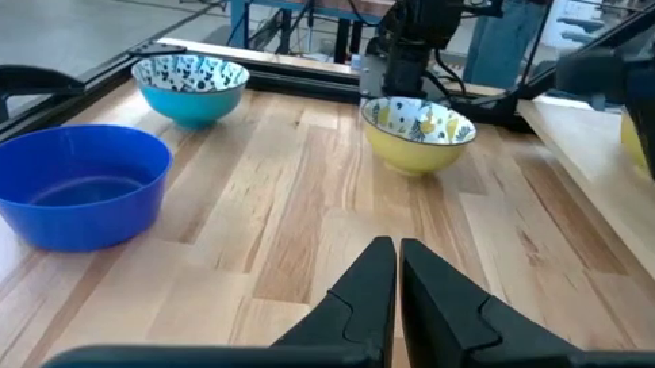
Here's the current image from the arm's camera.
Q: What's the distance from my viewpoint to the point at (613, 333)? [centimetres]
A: Roughly 29.0 centimetres.
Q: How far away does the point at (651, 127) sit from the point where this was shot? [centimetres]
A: The camera is 29.4 centimetres from the point at (651, 127).
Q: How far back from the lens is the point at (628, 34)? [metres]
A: It's 0.525 metres away.
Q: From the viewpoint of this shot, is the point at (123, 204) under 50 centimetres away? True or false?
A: true
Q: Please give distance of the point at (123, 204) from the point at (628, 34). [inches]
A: They're about 23.6 inches apart.
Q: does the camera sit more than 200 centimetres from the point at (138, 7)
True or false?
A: true
